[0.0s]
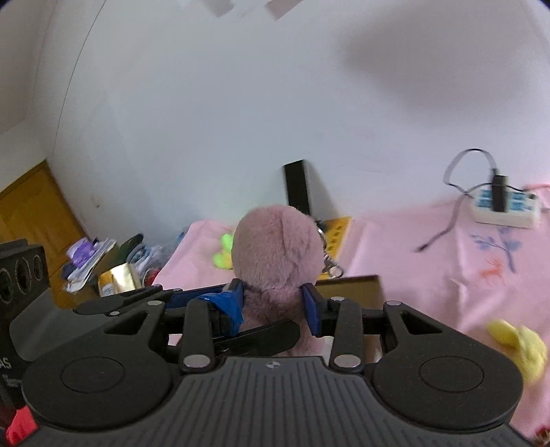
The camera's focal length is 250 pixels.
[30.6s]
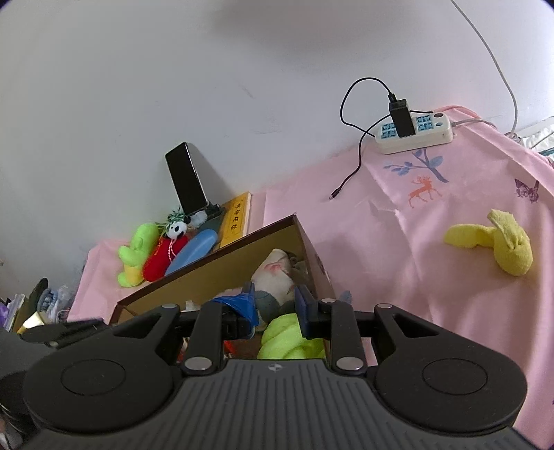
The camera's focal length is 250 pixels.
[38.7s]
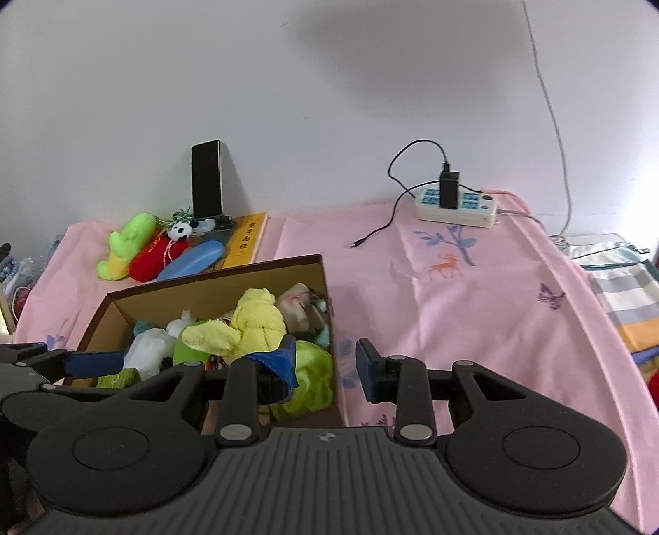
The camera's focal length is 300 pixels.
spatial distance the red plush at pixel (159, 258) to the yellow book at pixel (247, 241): 19.9 centimeters
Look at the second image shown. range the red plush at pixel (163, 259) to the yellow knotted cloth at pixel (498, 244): 63.4 centimeters
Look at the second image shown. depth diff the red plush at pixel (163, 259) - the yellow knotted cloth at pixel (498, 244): 37.2 centimeters
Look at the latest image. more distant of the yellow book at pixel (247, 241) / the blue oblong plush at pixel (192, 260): The yellow book
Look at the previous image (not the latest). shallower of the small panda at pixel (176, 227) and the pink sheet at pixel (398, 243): The pink sheet
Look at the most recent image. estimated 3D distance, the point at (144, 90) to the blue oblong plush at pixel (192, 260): 40.3 centimeters
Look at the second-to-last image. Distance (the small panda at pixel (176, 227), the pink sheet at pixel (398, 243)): 48.6 centimeters
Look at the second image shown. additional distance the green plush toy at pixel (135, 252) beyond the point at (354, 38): 15.7 centimeters
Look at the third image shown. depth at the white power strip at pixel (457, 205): 54.8 centimeters
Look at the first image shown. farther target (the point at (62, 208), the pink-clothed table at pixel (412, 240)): The point at (62, 208)
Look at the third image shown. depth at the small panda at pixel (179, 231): 60.1 centimeters
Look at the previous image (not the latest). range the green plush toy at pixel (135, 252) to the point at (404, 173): 63.2 centimeters
